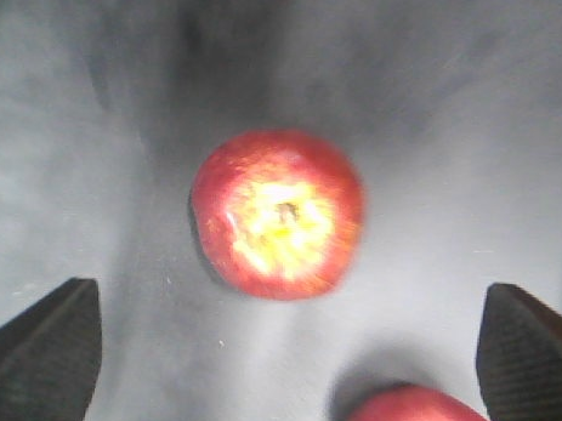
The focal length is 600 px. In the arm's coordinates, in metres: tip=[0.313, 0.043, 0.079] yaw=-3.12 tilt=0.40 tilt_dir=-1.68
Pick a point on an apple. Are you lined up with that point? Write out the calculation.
Apple: pixel (278, 214)
Where the gripper would land: (278, 262)
Offset right in the image ≈ -0.001 m
Offset up in the image ≈ 0.018 m
Image right, in the arm's axes = (cos(yaw), sin(yaw)) = (cos(-3.12), sin(-3.12)) = (-1.000, -0.022)
Image up, in the arm's axes = (-sin(yaw), cos(yaw)) = (0.022, -1.000)
Move = offset right × image right + offset up × image up = -0.001 × (-1.000, -0.022) + 0.018 × (0.022, -1.000) = (0.001, -0.018) m
Target = tip + move = (0.313, 0.043) + (0.001, -0.018) = (0.314, 0.025) m
Distance to move = √(0.001² + (-0.018)²) = 0.018 m
Lined up (within 0.02 m)? 0.018 < 0.02, so yes
